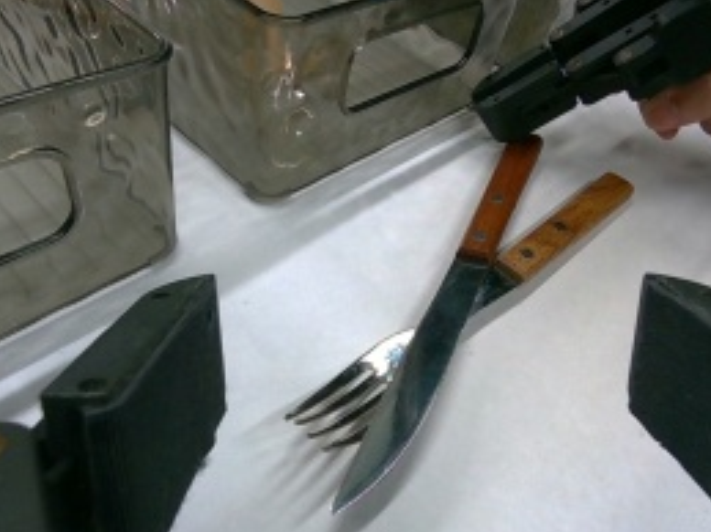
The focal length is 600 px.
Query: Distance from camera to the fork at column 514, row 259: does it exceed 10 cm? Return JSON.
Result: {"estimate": true}
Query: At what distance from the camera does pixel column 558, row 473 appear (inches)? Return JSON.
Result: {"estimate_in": 7.0}
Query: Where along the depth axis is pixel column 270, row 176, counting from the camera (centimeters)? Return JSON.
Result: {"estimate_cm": 22.7}
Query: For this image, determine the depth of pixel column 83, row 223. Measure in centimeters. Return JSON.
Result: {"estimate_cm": 17.1}
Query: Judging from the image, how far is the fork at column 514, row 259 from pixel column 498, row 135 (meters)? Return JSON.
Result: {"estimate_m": 0.080}
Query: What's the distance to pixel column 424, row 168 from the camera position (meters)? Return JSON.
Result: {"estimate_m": 0.269}
